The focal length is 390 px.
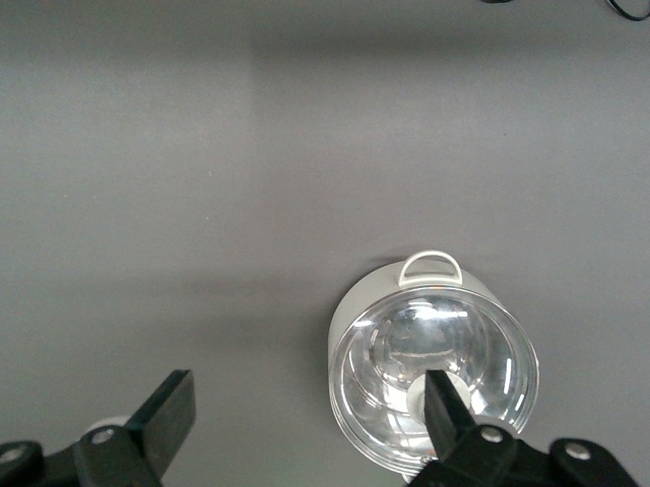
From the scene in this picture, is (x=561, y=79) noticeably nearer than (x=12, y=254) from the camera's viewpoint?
Yes

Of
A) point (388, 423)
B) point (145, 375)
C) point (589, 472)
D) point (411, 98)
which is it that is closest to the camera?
point (589, 472)

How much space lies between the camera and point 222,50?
51.4cm

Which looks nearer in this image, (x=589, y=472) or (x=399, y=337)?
(x=589, y=472)

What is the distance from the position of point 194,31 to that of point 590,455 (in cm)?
58.3

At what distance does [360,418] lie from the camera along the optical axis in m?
0.47

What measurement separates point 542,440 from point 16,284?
32.98 inches

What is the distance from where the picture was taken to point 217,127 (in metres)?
0.53

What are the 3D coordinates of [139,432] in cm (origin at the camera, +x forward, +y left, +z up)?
(11.4, 5.5, -5.5)

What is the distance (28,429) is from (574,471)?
796 millimetres

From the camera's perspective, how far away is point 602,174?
1.741 ft

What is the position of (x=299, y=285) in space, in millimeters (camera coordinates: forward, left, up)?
(571, 42, -59)

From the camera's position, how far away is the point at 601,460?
91 millimetres

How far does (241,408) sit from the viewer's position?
0.61 meters

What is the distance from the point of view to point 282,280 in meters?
0.57

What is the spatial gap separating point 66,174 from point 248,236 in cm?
27.1

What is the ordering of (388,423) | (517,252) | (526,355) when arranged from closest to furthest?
(526,355), (388,423), (517,252)

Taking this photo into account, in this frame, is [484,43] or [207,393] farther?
[207,393]

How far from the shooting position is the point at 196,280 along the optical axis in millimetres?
573

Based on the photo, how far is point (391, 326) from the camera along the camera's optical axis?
1.816 feet

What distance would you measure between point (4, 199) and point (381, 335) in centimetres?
57.2

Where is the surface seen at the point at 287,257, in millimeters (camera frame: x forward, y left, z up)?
(563, 57, -17)

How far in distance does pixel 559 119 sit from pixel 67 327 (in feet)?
2.51
